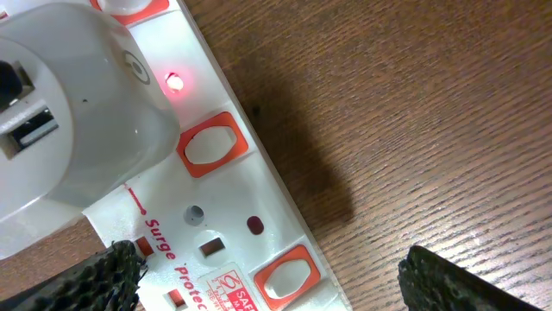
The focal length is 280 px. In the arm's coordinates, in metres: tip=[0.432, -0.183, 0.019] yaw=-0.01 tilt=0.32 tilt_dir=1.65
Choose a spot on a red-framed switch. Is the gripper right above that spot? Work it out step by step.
Red-framed switch: pixel (211, 144)
Going straight down, the gripper lands at: (273, 251)
Offset right in the picture: about -0.022 m
Offset up in the picture: about 0.038 m
Picture right, in the arm's axes = (cos(yaw), sin(yaw)) = (cos(-0.01), sin(-0.01)) = (1.000, -0.010)
Picture up, in the arm's axes = (-sin(yaw), cos(yaw)) = (0.010, 1.000)
Move = offset right * picture right + offset up * picture up = -0.022 * (1.000, -0.010) + 0.038 * (0.010, 1.000) = (-0.022, 0.038) m
Target = tip + move = (0.432, -0.183) + (-0.022, 0.038) = (0.410, -0.145) m
Distance to move = sqrt((-0.022)^2 + 0.038^2) = 0.044 m
Lined up (within 0.02 m)? 0.044 >= 0.02, so no
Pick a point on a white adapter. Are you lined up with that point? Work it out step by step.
White adapter: pixel (78, 112)
Going straight down, the gripper lands at: (273, 251)
Offset right in the picture: about -0.046 m
Offset up in the picture: about 0.048 m
Picture right, in the arm's axes = (cos(yaw), sin(yaw)) = (cos(-0.01), sin(-0.01)) = (1.000, -0.010)
Picture up, in the arm's axes = (-sin(yaw), cos(yaw)) = (0.010, 1.000)
Move = offset right * picture right + offset up * picture up = -0.046 * (1.000, -0.010) + 0.048 * (0.010, 1.000) = (-0.046, 0.048) m
Target = tip + move = (0.432, -0.183) + (-0.046, 0.048) = (0.386, -0.135) m
Distance to move = sqrt((-0.046)^2 + 0.048^2) = 0.066 m
Lined up (within 0.02 m)? 0.066 >= 0.02, so no
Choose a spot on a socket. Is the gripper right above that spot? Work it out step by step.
Socket: pixel (226, 194)
Going straight down, the gripper lands at: (273, 251)
Offset right in the picture: about -0.017 m
Offset up in the picture: about 0.021 m
Picture right, in the arm's axes = (cos(yaw), sin(yaw)) = (cos(-0.01), sin(-0.01)) = (1.000, -0.010)
Picture up, in the arm's axes = (-sin(yaw), cos(yaw)) = (0.010, 1.000)
Move = offset right * picture right + offset up * picture up = -0.017 * (1.000, -0.010) + 0.021 * (0.010, 1.000) = (-0.017, 0.021) m
Target = tip + move = (0.432, -0.183) + (-0.017, 0.021) = (0.415, -0.162) m
Distance to move = sqrt((-0.017)^2 + 0.021^2) = 0.027 m
Lined up (within 0.02 m)? 0.027 >= 0.02, so no
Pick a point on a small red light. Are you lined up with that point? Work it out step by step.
Small red light: pixel (175, 82)
Going straight down, the gripper lands at: (273, 251)
Offset right in the picture: about -0.034 m
Offset up in the picture: about 0.059 m
Picture right, in the arm's axes = (cos(yaw), sin(yaw)) = (cos(-0.01), sin(-0.01)) = (1.000, -0.010)
Picture up, in the arm's axes = (-sin(yaw), cos(yaw)) = (0.010, 1.000)
Move = offset right * picture right + offset up * picture up = -0.034 * (1.000, -0.010) + 0.059 * (0.010, 1.000) = (-0.033, 0.059) m
Target = tip + move = (0.432, -0.183) + (-0.033, 0.059) = (0.399, -0.124) m
Distance to move = sqrt((-0.033)^2 + 0.059^2) = 0.068 m
Lined up (within 0.02 m)? 0.068 >= 0.02, so no
